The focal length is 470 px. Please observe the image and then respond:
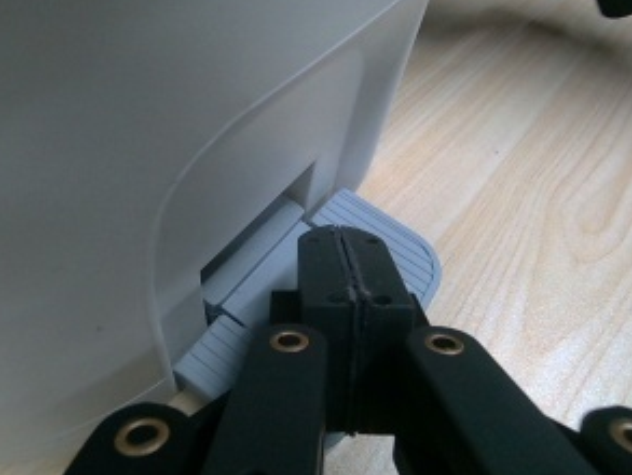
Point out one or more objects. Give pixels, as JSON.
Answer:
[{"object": "grey pedal", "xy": [389, 240]}]

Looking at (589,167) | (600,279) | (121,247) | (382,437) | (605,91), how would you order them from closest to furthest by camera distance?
1. (121,247)
2. (382,437)
3. (600,279)
4. (589,167)
5. (605,91)

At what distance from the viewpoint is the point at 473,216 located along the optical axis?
15.3 centimetres

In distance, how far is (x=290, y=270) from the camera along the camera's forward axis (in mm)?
100

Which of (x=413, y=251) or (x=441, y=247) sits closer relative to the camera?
(x=413, y=251)

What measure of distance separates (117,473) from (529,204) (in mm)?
148

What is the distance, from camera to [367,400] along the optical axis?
78 millimetres

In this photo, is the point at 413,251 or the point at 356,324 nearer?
the point at 356,324

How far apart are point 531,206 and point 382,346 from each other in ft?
0.348

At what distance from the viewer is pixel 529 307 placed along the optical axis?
135 mm

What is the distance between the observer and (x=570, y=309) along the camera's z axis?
135 mm

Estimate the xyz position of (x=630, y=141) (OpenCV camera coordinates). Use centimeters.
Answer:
(12.1, -3.7, 18.5)

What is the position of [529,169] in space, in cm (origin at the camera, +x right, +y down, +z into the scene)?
(7.6, -2.4, 16.9)

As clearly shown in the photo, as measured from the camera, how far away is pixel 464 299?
134 mm

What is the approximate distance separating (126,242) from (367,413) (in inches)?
1.88

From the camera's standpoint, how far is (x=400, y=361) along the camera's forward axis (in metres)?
0.072

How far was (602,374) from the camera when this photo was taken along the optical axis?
0.408 feet

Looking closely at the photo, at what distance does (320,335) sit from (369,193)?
0.298 feet
